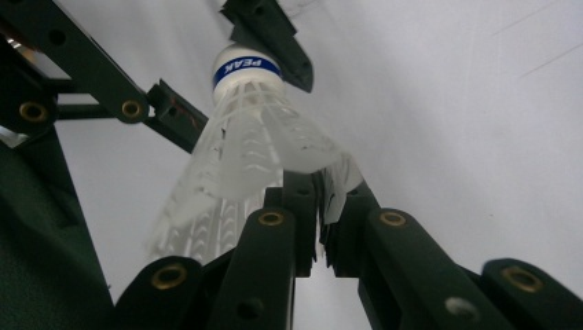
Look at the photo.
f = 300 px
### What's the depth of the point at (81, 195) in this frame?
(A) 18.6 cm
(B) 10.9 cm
(A)

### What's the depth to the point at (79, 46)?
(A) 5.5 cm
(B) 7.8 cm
(B)

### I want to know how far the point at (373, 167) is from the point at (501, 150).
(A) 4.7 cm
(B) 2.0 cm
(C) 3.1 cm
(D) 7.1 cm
(D)

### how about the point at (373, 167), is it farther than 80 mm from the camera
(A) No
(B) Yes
(B)

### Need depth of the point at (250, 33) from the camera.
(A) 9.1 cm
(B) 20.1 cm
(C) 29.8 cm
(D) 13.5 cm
(A)

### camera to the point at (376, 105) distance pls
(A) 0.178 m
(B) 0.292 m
(A)

